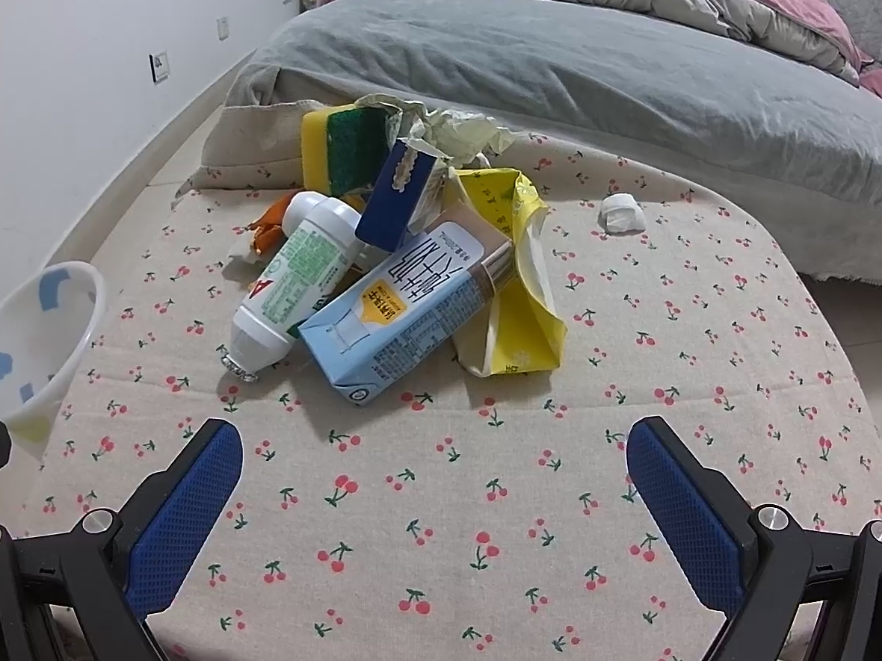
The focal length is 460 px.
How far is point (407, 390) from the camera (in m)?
0.257
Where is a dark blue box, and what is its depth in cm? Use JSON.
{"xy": [394, 202], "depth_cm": 23.2}
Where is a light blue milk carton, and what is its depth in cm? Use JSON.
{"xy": [403, 317], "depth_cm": 23.2}
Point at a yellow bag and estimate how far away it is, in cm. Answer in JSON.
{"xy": [516, 289], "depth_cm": 25.2}
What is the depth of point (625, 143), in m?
0.403
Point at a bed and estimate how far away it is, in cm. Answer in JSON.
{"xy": [658, 65], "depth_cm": 47.7}
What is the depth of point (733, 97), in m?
0.430
